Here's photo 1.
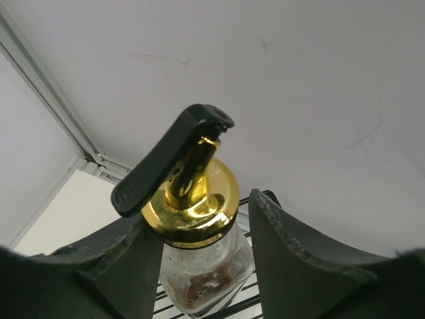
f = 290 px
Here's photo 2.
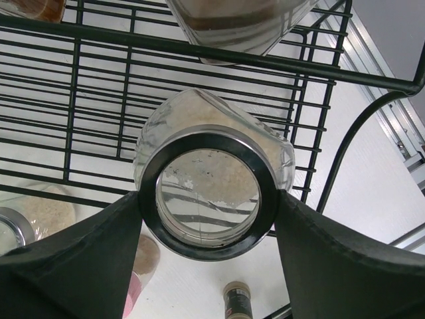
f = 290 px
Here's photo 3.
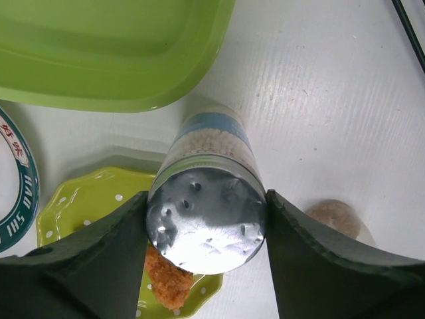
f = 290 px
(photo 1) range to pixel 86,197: 56.9 centimeters
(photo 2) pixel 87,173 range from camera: 39.2 centimeters
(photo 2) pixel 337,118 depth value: 37.3 centimeters
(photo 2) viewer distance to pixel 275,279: 41.5 centimeters
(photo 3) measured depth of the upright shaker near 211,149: 13.5 centimeters
